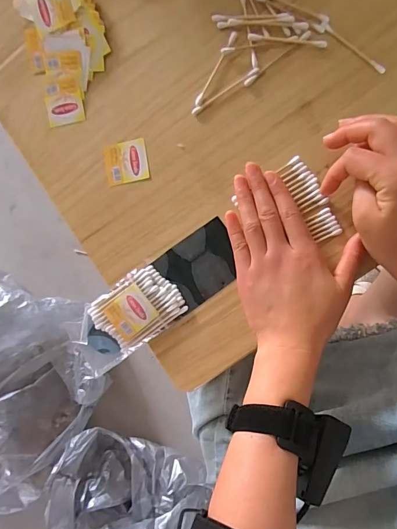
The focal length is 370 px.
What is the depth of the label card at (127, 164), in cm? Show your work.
Opposite edges: (105, 167), (148, 159)
Physical size ≈ 4.3 cm
Size in pixels = √((148 - 105)² + (167 - 159)²) = 44 px
Distance from the camera = focal length × physical size / size in pixels = 370 × 4.3 / 44 = 36.2 cm
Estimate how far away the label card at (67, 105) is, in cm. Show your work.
Opposite edges: (64, 76), (64, 126)
Physical size ≈ 5.0 cm
Size in pixels = 126 - 76 = 50 px
Distance from the camera = focal length × physical size / size in pixels = 370 × 5.0 / 50 = 37.0 cm
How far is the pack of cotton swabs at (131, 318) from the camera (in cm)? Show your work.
Opposite edges: (89, 346), (171, 282)
Physical size ≈ 10.3 cm
Size in pixels = √((171 - 89)² + (346 - 282)²) = 104 px
Distance from the camera = focal length × physical size / size in pixels = 370 × 10.3 / 104 = 36.6 cm
